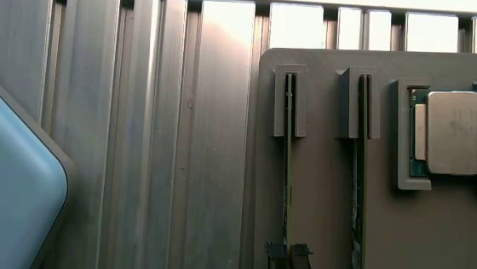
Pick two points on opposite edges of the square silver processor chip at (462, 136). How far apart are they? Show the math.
Actual span ≈ 4.2 cm
Opposite edges: (462, 91), (462, 174)
Span in the image = 174 - 91 = 83 px
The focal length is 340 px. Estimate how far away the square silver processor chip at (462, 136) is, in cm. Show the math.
Depth = focal length · actual span / span in the image = 340 · 4.2 / 83 = 17.2 cm
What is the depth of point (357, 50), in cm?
18.9
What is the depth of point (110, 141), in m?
0.192
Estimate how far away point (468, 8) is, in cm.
19.7
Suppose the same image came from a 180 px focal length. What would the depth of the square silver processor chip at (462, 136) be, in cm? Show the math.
Depth = focal length · actual span / span in the image = 180 · 4.2 / 83 = 9.1 cm
